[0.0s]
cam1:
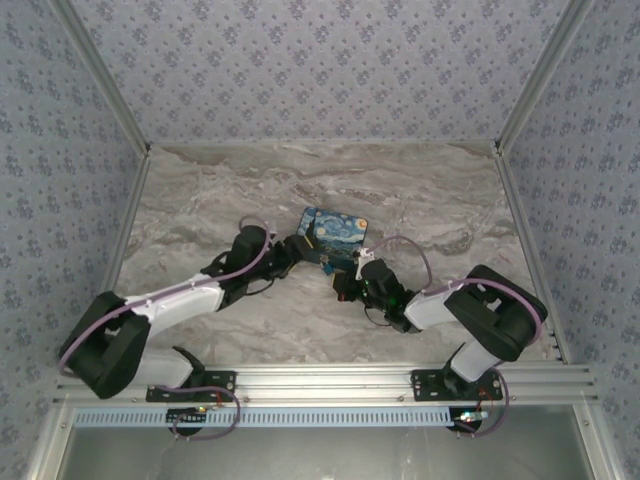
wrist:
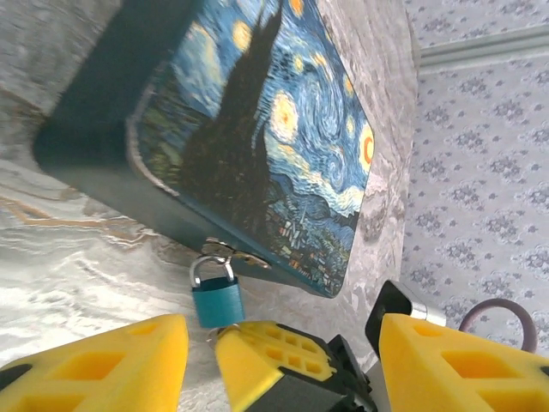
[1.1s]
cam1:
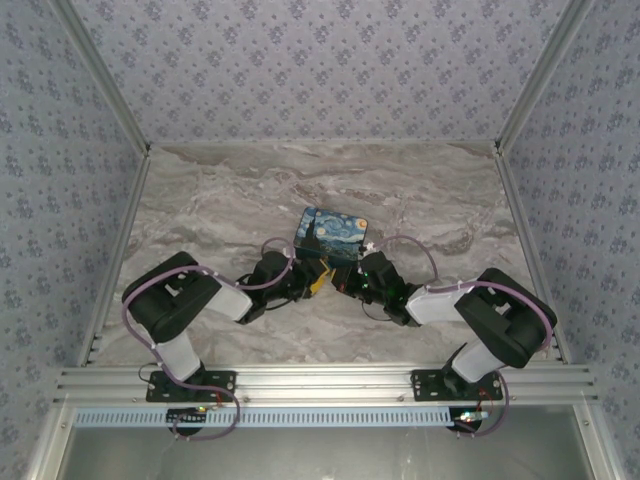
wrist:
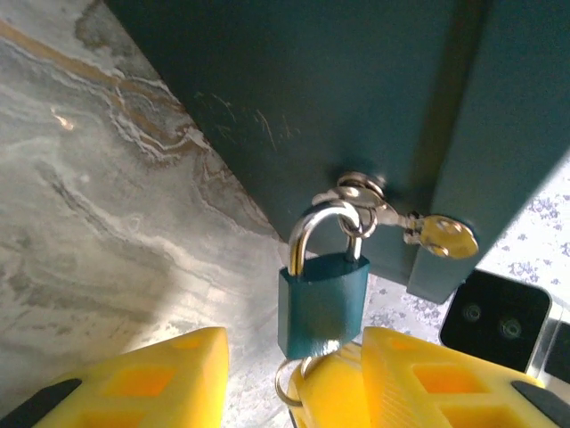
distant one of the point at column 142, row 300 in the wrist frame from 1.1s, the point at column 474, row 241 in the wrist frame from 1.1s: the point at column 142, row 300 in the wrist frame from 1.1s
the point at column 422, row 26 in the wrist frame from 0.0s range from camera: 0.65 m
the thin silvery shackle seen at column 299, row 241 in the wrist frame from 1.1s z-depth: 0.08 m
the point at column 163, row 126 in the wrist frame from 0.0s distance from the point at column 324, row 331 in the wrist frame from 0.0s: 0.35 m
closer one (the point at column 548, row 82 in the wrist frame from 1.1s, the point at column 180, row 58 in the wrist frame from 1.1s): the point at column 548, row 82 in the wrist frame from 1.1s
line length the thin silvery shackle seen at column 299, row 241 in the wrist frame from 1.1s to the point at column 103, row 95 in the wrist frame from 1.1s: 0.05 m
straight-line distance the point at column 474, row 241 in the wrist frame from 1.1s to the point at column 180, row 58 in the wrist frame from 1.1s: 0.07 m
